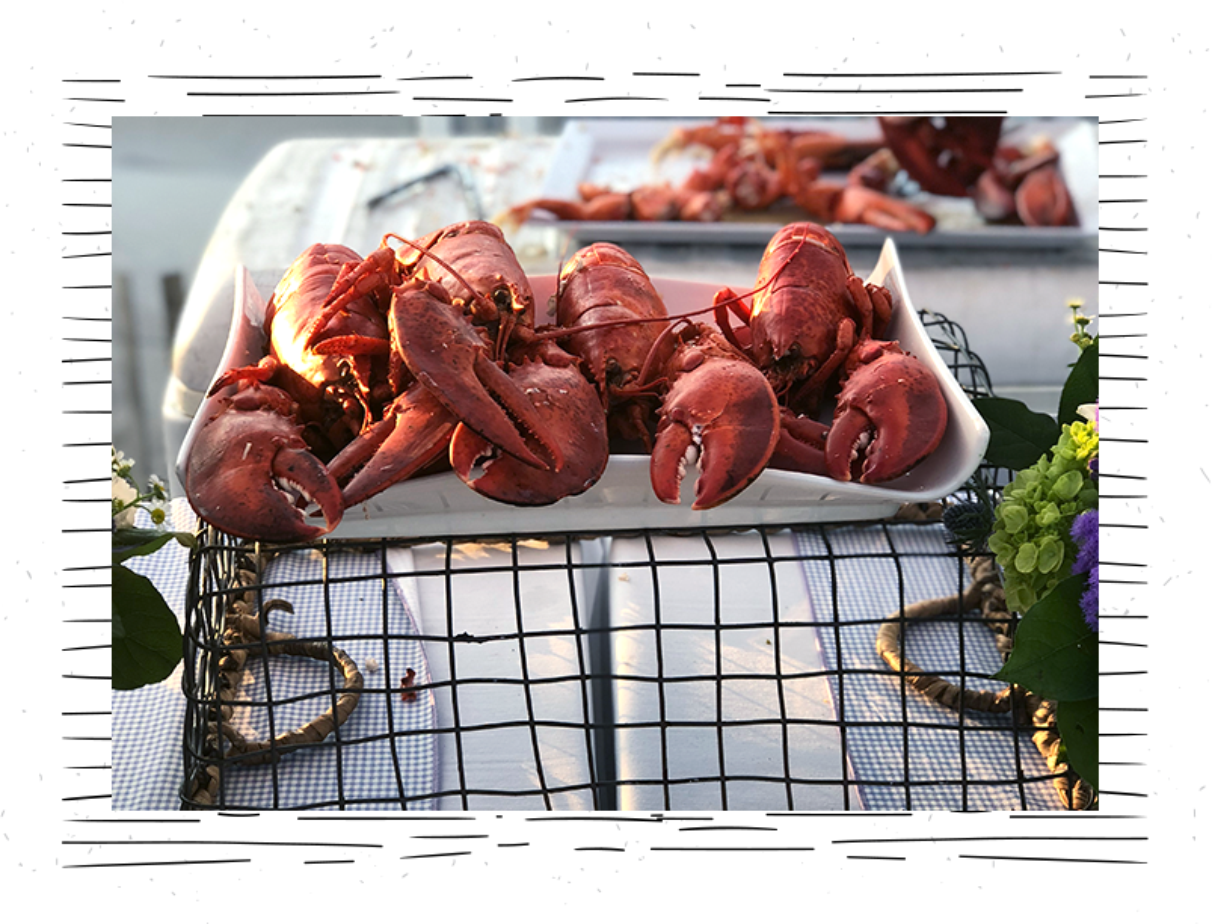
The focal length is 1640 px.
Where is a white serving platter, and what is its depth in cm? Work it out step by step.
Position in the image: (630, 474)
Edges: (177, 468), (986, 444)
Apparent size = sqrt((986 - 177)^2 + (468 - 444)^2) = 809 px
Real size: about 49.5 cm
Distance = focal length * real size / apparent size = 1640 * 49.5 / 809 = 100.3 cm
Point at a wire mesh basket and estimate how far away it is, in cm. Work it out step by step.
Position in the image: (610, 669)
Edges: (187, 675), (1002, 657)
Apparent size = sqrt((1002 - 187)^2 + (675 - 657)^2) = 815 px
Real size: about 53.6 cm
Distance = focal length * real size / apparent size = 1640 * 53.6 / 815 = 107.9 cm
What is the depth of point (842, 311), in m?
1.15
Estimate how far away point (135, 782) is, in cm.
102.3
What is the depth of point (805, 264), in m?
1.16
